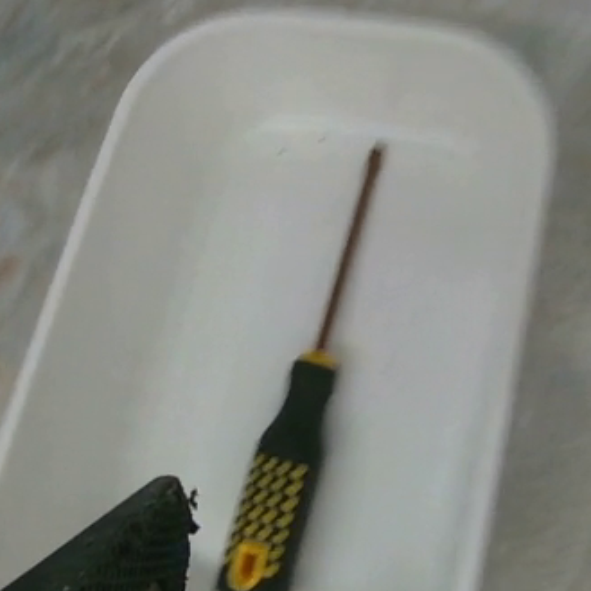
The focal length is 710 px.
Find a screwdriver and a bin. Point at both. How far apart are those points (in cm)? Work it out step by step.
Screwdriver: pixel (293, 444), depth: about 25.8 cm
Bin: pixel (527, 164), depth: about 23.6 cm
Offset across the image: about 12.9 cm
Depth offset = 25.8 - 23.6 = 2.2 cm
Distance = sqrt(offset across the image^2 + depth offset^2) = sqrt(12.9^2 + 2.2^2) = 13.1 cm
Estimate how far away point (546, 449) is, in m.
0.268
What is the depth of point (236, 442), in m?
0.284
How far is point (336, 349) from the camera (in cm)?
28.9
